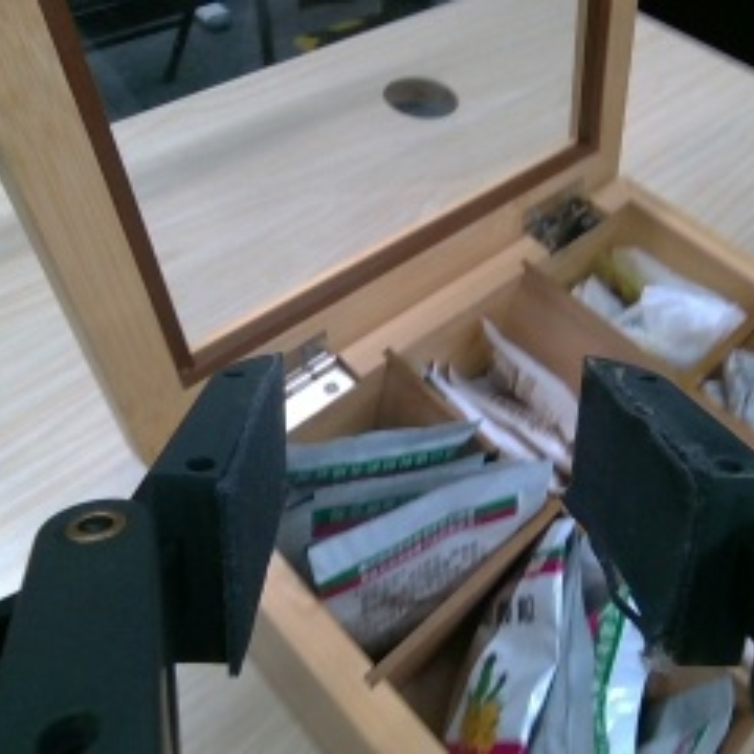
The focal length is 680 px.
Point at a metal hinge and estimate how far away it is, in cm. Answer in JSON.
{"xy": [318, 381], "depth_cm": 21.0}
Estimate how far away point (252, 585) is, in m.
0.084
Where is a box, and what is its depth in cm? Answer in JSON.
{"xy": [394, 221], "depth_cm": 22.6}
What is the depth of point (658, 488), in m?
0.082
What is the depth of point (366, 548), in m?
0.169
